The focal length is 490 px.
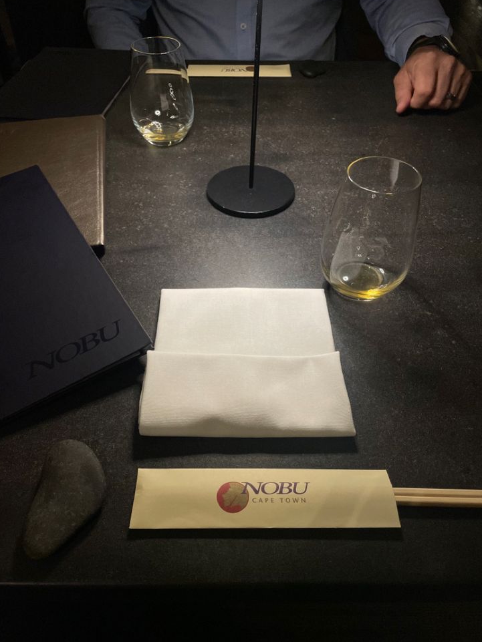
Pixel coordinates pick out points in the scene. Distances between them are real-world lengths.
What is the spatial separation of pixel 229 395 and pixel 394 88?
2.81ft

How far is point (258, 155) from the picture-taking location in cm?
85

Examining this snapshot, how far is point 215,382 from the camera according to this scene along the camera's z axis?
484 millimetres

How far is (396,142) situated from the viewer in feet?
2.89

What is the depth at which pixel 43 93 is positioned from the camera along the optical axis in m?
0.95

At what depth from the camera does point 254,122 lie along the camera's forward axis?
0.70 m

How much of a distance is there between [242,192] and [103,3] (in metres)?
0.91

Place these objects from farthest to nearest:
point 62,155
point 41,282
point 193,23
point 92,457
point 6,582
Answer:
point 193,23, point 62,155, point 41,282, point 92,457, point 6,582

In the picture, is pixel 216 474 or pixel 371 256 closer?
pixel 216 474

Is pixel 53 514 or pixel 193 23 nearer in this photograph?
pixel 53 514

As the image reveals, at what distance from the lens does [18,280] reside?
54 cm

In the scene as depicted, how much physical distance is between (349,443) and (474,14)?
196cm

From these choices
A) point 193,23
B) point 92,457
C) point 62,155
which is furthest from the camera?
point 193,23

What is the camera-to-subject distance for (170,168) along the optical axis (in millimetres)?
816

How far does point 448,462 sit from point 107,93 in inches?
35.3

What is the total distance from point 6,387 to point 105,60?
904mm

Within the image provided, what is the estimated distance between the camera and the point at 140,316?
22.6 inches

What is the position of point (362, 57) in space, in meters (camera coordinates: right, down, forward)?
(0.62, -1.34, 2.48)

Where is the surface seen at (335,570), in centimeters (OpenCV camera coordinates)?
(7, 19, 38)

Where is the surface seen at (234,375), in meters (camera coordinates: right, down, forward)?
(-0.01, 0.05, 0.49)

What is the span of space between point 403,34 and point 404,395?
975 mm

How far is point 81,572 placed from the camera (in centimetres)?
37

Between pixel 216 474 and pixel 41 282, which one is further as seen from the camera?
pixel 41 282
